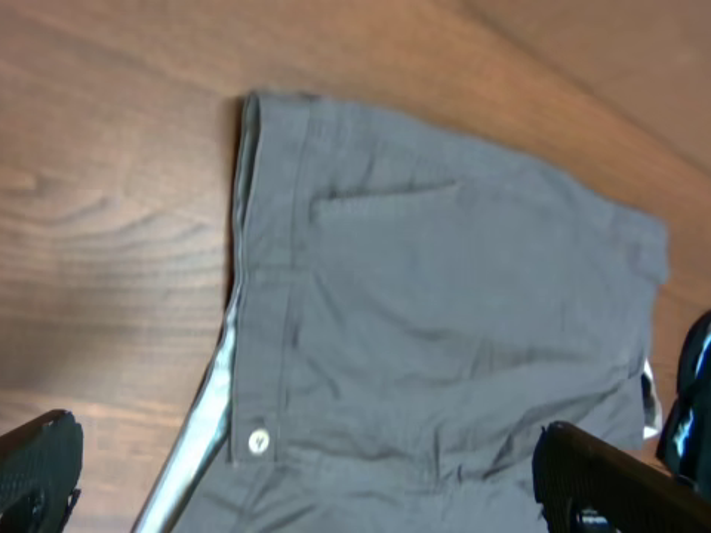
The depth of pixel column 341, row 510 is 14 in.
As the crow flies, pixel column 55, row 157 to pixel column 341, row 510 is 12 in.
The depth at pixel column 659, row 231 is 24 in.
In the real scene, pixel column 459, row 424 and pixel column 493, row 255 are separated by 6 in, point to point.
Between pixel column 55, row 157 and pixel column 461, row 225, the one lying at greater depth is pixel column 461, row 225.
Pixel column 459, row 424 lies at roughly 17 in from the camera.
